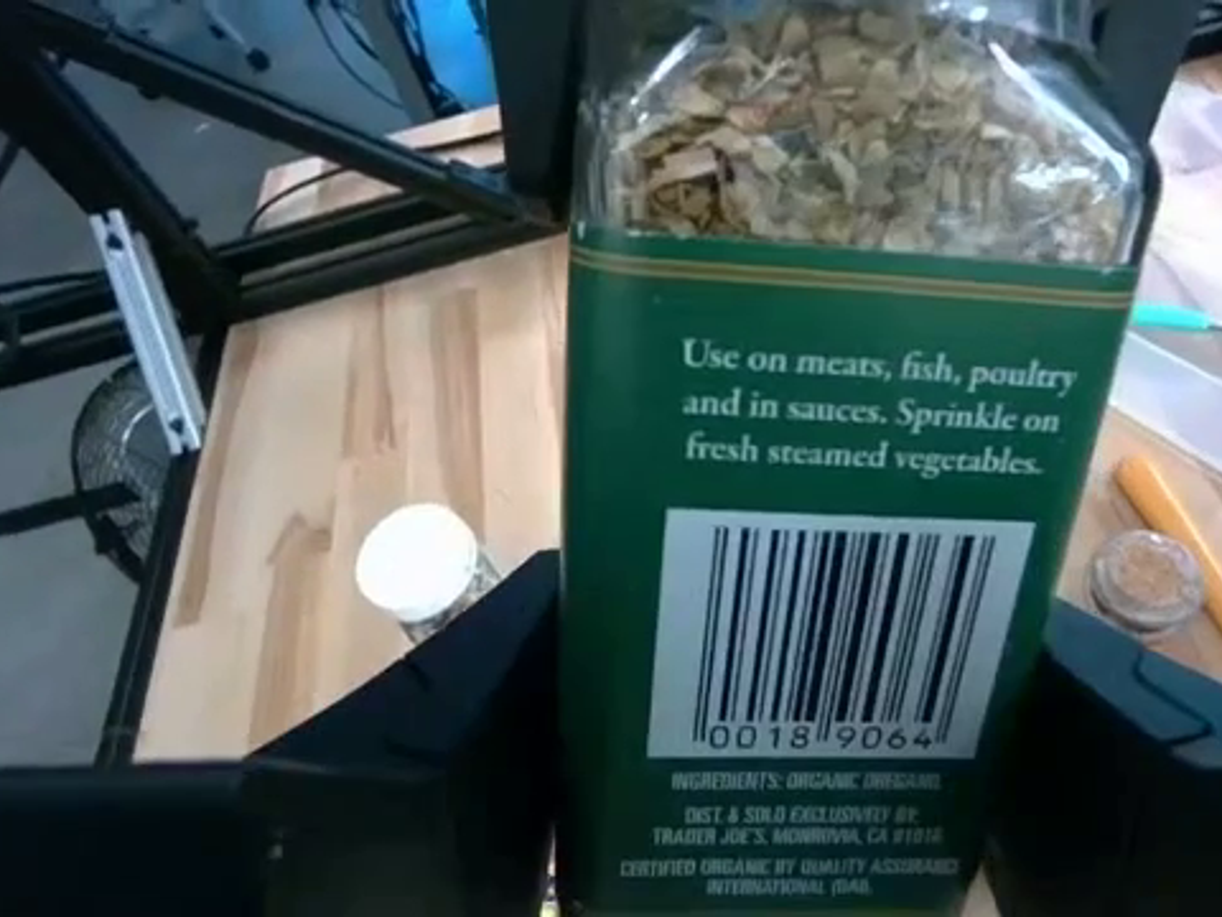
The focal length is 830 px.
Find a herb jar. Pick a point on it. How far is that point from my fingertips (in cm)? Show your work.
Where the fingertips would meet: at (767, 594), depth ≈ 10.9 cm
Herb jar: at (856, 436), depth ≈ 6.2 cm
Forward = object depth − fingertip depth = 6.2 − 10.9 = -4.7 cm
Right of the fingertips ≈ 0.2 cm
Down from the fingertips ≈ -2.0 cm
Distance = √(forward² + right² + down²) = √((-4.7)² + 0.2² + (-2.0)²) = 5.1 cm
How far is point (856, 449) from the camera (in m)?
0.063
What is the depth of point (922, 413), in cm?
6.2
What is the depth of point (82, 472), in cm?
108.6
